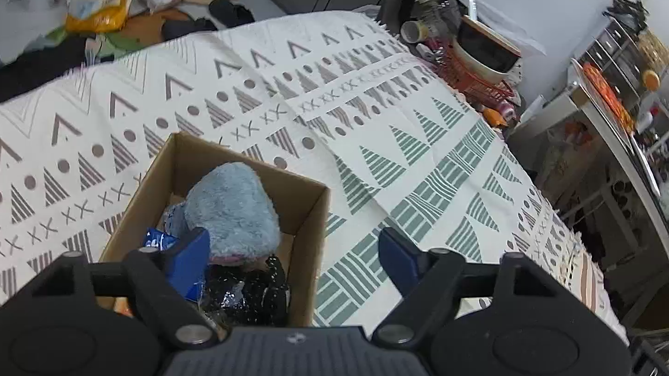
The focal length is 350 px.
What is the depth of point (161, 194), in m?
0.30
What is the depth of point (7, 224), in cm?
25.6
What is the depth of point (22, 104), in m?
0.33
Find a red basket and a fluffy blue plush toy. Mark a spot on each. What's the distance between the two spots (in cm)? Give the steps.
Red basket: at (454, 72), depth ≈ 68.8 cm
Fluffy blue plush toy: at (230, 202), depth ≈ 25.2 cm
Gap across the image ≈ 45.0 cm
Depth gap = 68.8 - 25.2 = 43.6 cm
Distance = √(gap across the image² + depth gap²) = √(45.0² + 43.6²) = 62.7 cm
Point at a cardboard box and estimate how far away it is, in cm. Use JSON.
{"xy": [186, 158], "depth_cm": 31.0}
